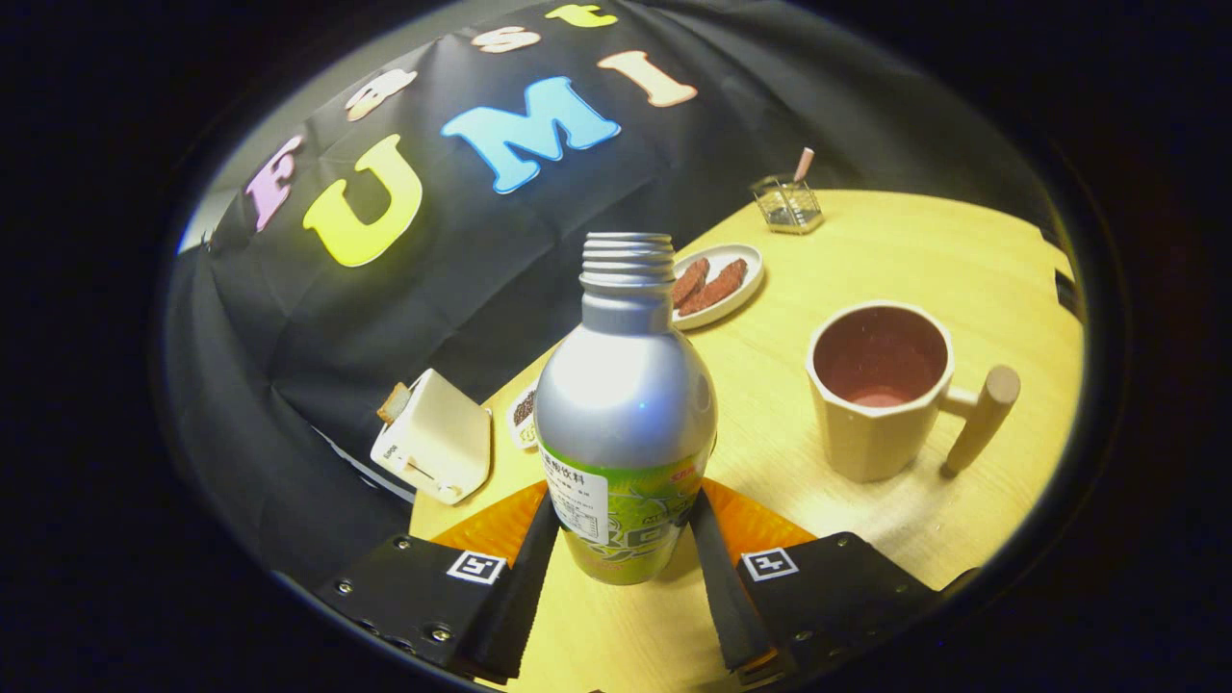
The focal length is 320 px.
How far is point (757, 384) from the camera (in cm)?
28.1
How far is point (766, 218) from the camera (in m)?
0.491
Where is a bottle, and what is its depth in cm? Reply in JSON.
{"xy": [624, 414], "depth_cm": 8.2}
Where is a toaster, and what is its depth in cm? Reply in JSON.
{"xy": [438, 438], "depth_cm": 33.7}
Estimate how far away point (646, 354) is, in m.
0.088
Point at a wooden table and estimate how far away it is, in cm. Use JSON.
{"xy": [866, 520], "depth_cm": 13.6}
